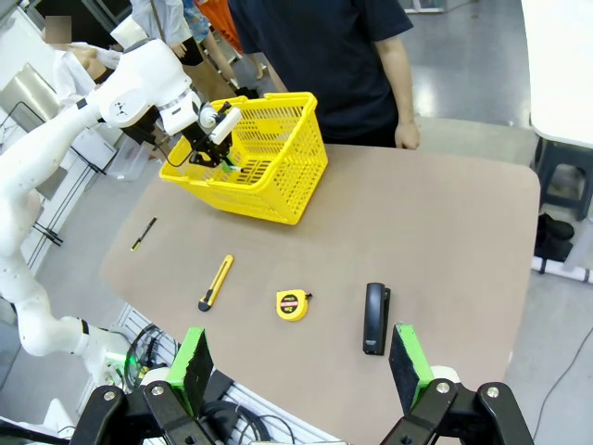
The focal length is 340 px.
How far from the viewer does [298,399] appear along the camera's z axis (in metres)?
0.542

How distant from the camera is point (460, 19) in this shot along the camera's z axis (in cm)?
234.8

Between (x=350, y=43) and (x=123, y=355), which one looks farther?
(x=123, y=355)

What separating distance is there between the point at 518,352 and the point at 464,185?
96.1 centimetres

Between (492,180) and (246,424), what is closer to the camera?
(492,180)

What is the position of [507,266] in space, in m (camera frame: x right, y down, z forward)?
(0.359, 0.060, 0.498)

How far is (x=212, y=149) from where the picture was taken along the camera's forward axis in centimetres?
65.9

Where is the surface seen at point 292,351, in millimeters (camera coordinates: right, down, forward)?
(-9, 222, 596)

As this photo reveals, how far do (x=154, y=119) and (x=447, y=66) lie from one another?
2194 millimetres

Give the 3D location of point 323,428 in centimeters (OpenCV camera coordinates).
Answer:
(4.5, 32.9, 49.6)

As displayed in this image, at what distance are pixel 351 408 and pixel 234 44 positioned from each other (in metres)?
2.948

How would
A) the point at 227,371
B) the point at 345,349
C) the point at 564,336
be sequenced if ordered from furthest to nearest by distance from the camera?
the point at 564,336 > the point at 227,371 > the point at 345,349

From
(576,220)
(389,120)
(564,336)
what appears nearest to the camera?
(389,120)

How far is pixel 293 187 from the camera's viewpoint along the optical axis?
26.85 inches

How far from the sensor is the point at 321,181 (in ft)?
2.560

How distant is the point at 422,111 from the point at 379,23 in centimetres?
147.6

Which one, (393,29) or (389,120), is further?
(389,120)

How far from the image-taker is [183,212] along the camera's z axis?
959mm

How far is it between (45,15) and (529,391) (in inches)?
199.47

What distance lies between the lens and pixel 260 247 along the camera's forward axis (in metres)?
0.760

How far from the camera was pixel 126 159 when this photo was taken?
3.082 meters

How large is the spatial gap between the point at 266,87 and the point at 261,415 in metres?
2.760

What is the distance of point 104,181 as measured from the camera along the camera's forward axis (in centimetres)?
335.7
